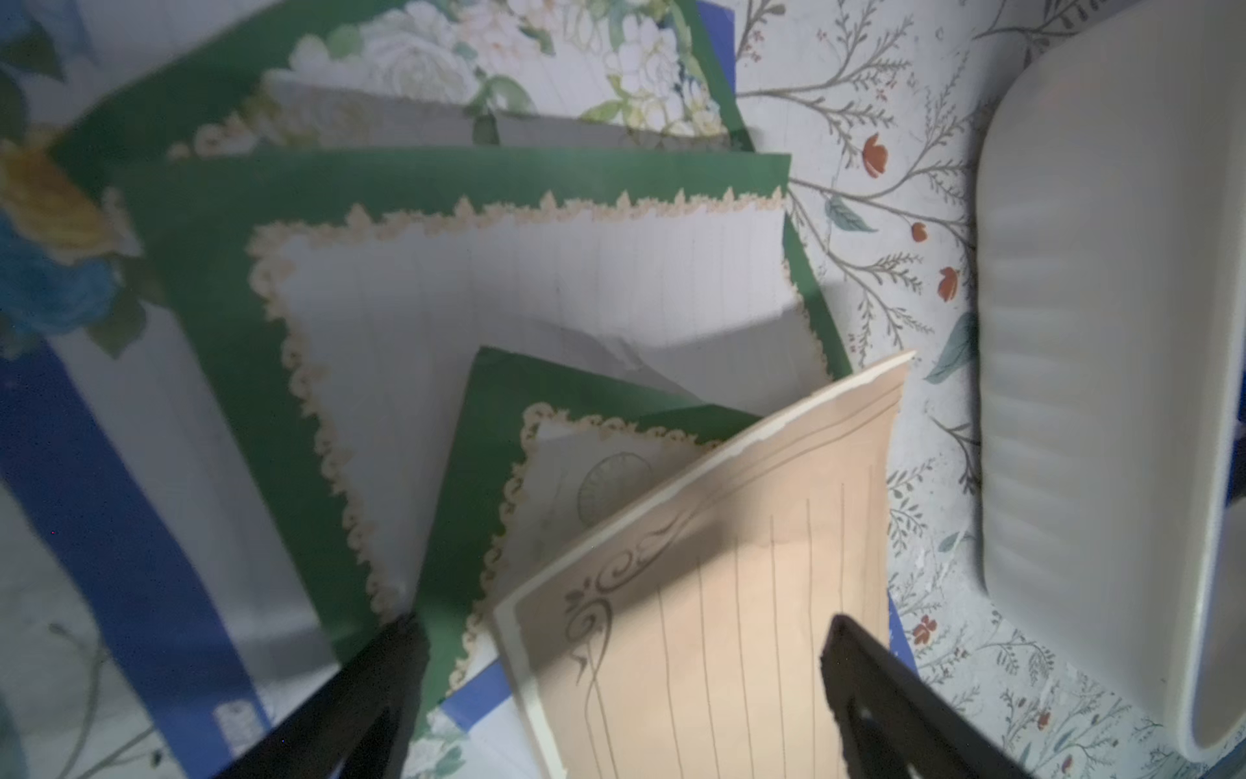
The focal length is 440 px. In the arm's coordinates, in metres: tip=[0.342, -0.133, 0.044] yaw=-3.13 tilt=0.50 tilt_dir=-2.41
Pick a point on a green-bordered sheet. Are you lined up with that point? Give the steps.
Green-bordered sheet: at (348, 269)
Where the gripper would land: (584, 571)
Gap right in the image ≈ -0.047 m
Gap up in the image ≈ 0.072 m
Image right, in the arm's axes = (cos(yaw), sin(yaw)) = (cos(-3.13), sin(-3.13)) = (-1.000, -0.012)
Image up, in the arm's axes = (-sin(yaw), cos(yaw)) = (0.012, -1.000)
Move = gap right × image right + gap up × image up = -0.047 × (-1.000, -0.012) + 0.072 × (0.012, -1.000) = (0.048, -0.071) m
Target = tip + move = (0.342, -0.133) + (0.048, -0.071) = (0.390, -0.204) m
Distance to move = √(0.048² + (-0.071)²) = 0.086 m
Lined up (within 0.02 m)? 0.086 ≥ 0.02, so no
